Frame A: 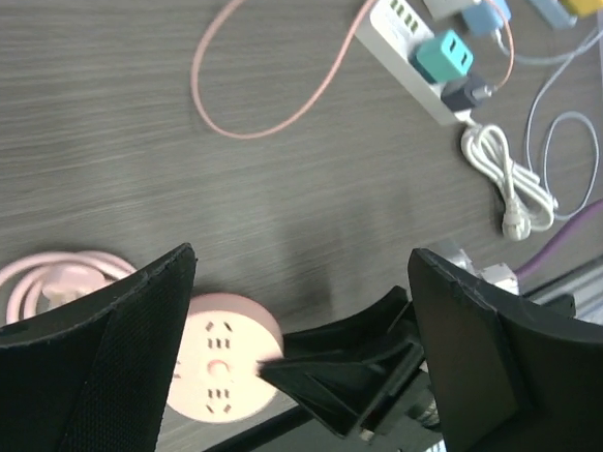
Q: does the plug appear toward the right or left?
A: right
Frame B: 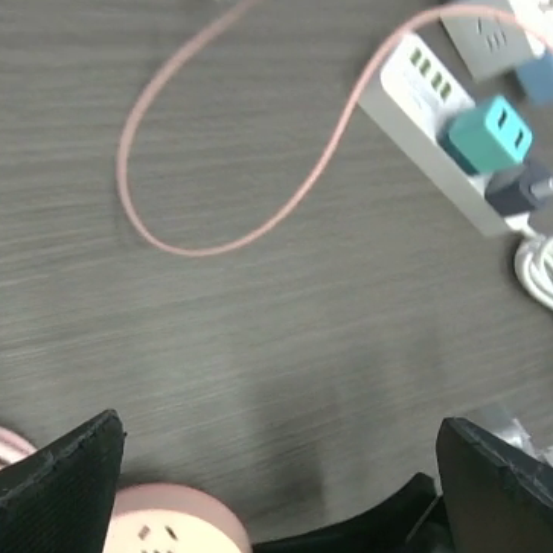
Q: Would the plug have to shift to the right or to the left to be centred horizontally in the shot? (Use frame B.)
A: left
